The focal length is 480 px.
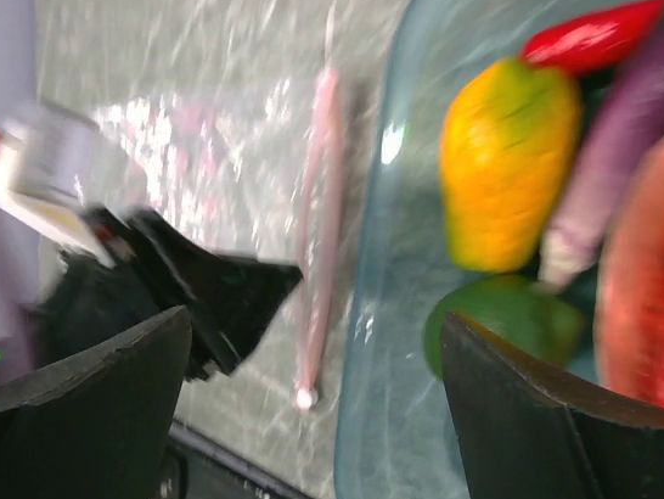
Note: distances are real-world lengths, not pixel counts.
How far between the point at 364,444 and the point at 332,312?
0.340 feet

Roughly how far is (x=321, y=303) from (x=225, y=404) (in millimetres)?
162

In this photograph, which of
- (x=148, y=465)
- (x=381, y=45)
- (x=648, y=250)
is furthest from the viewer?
(x=381, y=45)

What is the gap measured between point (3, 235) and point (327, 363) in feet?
1.846

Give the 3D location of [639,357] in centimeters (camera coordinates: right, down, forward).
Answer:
(12.8, 4.5, 19.7)

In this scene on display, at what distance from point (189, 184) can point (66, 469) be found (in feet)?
1.342

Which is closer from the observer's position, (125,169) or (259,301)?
(259,301)

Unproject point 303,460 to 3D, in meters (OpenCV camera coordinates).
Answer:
(-0.024, 0.179, 0.399)

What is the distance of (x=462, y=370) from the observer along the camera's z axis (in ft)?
0.401

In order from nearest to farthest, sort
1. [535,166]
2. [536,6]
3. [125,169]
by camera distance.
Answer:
[535,166]
[536,6]
[125,169]

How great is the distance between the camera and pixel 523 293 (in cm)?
23.6

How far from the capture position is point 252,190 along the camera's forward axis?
415 mm

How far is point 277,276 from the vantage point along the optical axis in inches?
11.57

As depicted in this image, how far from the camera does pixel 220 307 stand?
0.840 ft

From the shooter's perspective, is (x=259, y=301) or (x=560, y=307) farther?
(x=259, y=301)

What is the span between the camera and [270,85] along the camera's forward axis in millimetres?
395

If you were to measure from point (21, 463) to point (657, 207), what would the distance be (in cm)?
21.1

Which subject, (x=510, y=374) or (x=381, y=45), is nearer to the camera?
(x=510, y=374)

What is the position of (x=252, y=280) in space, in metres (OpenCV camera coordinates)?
(-0.046, 0.018, 0.276)

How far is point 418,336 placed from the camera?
0.327 m

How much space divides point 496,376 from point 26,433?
3.31 inches

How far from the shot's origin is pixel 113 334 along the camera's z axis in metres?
0.228

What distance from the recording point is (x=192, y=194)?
463 millimetres
